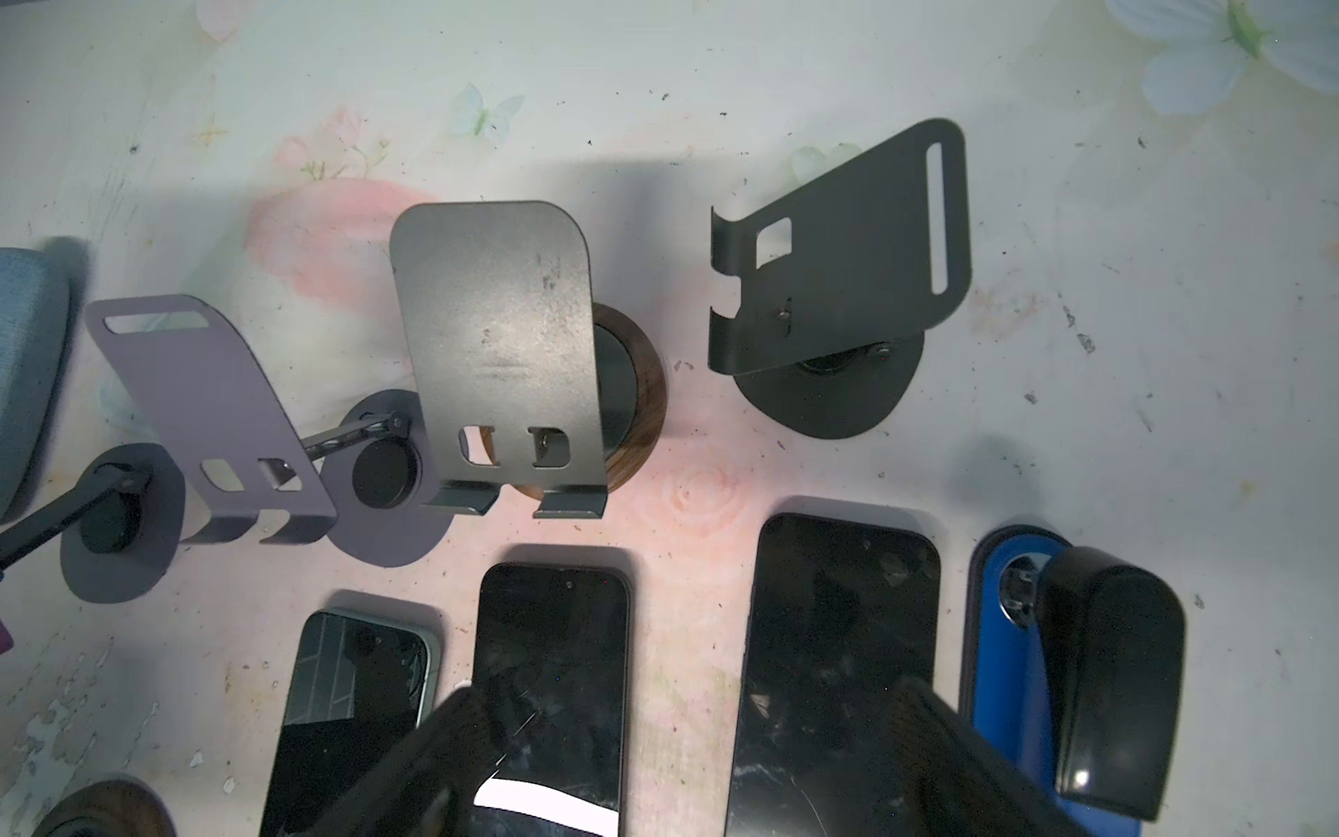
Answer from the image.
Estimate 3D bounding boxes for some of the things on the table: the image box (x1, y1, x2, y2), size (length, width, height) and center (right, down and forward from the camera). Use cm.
1. gray metal phone stand: [709, 119, 971, 439], [8.6, 6.8, 8.8], [5.9, -3.6, 17.7] cm
2. gray metal phone stand: [390, 202, 643, 518], [9.0, 6.8, 9.2], [-5.4, -0.9, 19.0] cm

